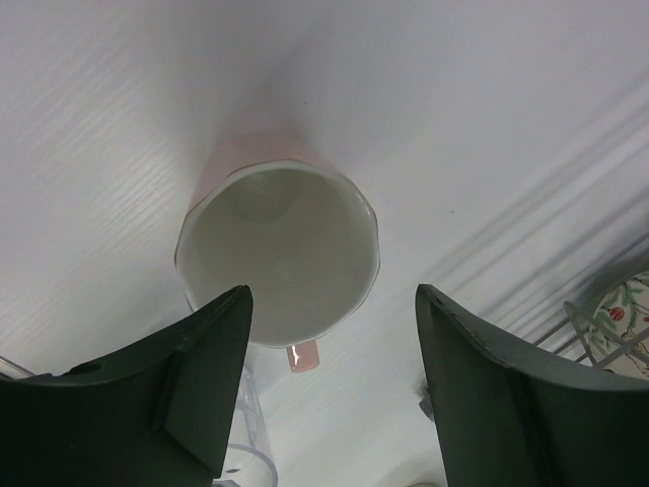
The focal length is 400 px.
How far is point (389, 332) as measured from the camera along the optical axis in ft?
1.099

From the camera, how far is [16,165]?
0.728ft

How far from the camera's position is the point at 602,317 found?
0.329 m

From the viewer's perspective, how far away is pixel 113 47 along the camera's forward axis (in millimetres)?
209

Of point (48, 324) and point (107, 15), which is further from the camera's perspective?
point (48, 324)

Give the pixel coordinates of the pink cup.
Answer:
[277, 254]

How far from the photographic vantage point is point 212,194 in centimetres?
14.1

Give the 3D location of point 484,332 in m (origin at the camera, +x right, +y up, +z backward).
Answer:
(0.037, -0.021, -0.096)

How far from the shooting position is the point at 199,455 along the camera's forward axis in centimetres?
9.4

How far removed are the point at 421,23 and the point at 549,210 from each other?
180 mm

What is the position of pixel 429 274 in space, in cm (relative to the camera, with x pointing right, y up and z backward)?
(8.0, -2.4, -31.8)

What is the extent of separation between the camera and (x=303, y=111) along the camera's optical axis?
0.805 feet

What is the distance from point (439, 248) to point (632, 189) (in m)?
0.176

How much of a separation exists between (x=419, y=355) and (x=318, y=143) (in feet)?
0.690

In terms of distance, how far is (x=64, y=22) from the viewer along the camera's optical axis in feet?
0.656

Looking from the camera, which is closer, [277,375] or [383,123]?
[383,123]

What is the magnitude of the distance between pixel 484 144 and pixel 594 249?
15.9 centimetres

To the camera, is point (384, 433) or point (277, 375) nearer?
point (277, 375)
